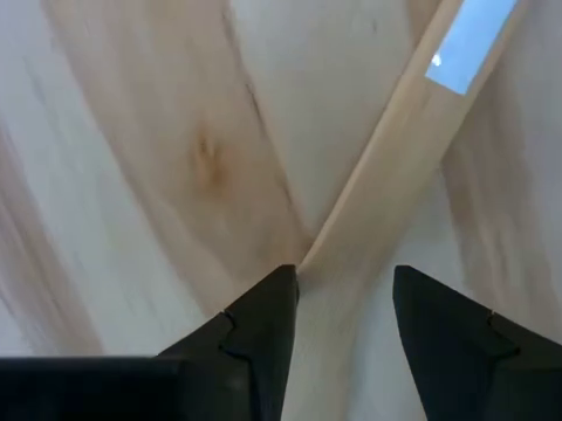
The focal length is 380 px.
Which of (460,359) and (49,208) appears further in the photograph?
(49,208)

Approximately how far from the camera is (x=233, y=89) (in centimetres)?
9.2

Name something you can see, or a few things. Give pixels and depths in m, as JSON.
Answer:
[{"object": "handle", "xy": [390, 199], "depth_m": 0.104}]

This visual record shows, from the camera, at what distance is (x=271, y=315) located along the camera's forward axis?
7.4 centimetres

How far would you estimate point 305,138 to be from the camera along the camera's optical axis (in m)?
0.097

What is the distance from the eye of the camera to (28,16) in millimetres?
85

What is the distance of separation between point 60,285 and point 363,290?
83mm

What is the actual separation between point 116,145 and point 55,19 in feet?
0.094

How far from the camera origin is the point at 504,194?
0.106 m

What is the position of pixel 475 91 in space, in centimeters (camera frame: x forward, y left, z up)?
(9.6, -5.1, 3.1)

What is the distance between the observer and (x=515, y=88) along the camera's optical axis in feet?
0.318

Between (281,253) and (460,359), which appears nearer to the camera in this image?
(460,359)

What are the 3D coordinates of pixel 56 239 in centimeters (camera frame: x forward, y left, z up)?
(10.0, 5.6, -0.7)

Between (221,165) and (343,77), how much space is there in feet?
0.123

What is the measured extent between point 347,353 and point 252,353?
0.066m

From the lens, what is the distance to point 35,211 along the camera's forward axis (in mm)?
97

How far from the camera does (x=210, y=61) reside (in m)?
0.090

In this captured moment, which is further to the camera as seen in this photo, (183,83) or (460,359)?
(183,83)
